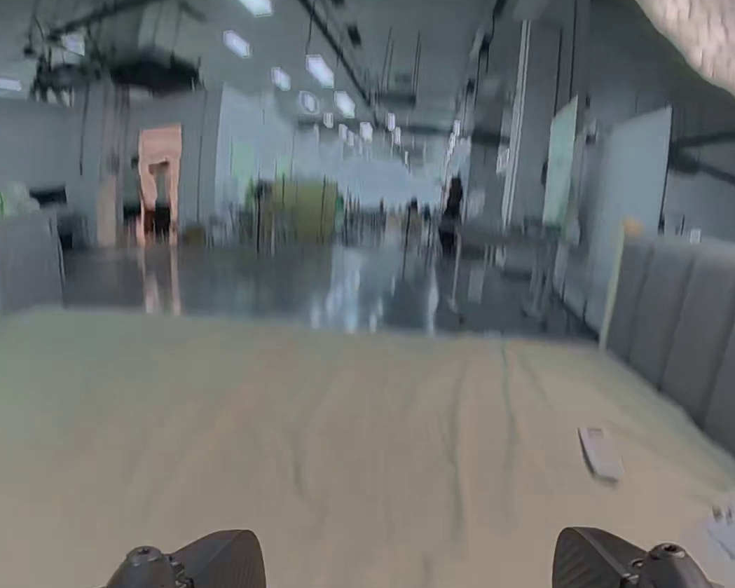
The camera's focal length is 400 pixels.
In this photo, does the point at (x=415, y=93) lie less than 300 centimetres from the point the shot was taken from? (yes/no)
no
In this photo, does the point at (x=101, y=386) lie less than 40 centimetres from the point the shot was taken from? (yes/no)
no
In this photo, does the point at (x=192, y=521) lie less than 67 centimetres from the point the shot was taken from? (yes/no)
yes
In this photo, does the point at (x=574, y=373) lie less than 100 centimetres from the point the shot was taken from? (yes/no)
yes
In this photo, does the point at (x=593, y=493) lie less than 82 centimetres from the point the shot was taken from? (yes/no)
yes
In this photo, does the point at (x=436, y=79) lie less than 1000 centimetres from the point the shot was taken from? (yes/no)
yes
